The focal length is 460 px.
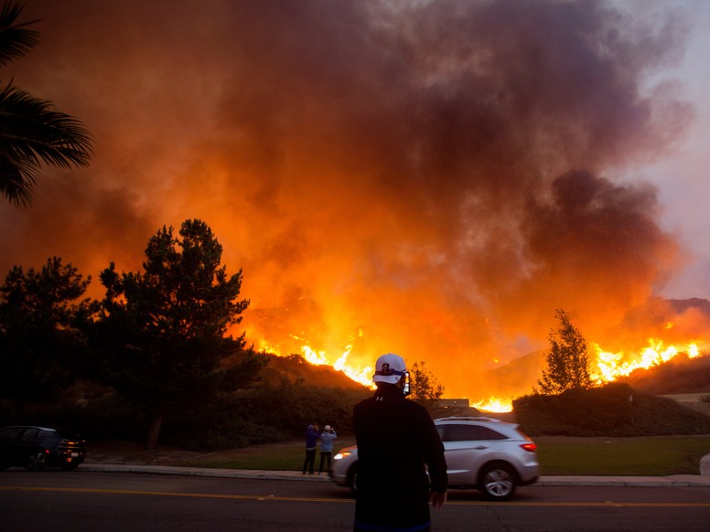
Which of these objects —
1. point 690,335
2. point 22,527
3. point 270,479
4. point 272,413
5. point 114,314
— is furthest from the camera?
point 690,335

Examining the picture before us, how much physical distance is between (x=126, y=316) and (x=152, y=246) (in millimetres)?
4222

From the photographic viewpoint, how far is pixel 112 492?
11209mm

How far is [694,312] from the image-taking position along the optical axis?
67.6 meters

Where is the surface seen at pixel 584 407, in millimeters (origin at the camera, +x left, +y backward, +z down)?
(-16316, -32795, 10083)

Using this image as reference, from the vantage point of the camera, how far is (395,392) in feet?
10.3

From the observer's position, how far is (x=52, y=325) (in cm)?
3097

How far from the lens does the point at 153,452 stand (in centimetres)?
2348

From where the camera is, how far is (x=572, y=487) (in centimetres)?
1271

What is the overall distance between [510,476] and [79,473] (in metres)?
15.1

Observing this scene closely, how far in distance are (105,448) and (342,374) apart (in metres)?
41.5

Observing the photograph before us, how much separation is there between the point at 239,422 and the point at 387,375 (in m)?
27.5

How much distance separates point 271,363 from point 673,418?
132ft

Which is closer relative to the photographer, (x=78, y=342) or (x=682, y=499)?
(x=682, y=499)

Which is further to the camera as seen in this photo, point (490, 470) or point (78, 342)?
point (78, 342)

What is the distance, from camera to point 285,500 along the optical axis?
10449 mm

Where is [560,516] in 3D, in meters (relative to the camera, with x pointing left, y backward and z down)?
(-3.78, -8.49, 4.63)

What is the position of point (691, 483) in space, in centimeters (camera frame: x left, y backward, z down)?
(-940, -1288, 608)

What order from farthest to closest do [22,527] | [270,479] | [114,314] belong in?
[114,314]
[270,479]
[22,527]

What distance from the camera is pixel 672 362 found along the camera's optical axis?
59.0 m

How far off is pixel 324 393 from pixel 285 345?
104 ft

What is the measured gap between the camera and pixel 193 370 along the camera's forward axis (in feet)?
75.7
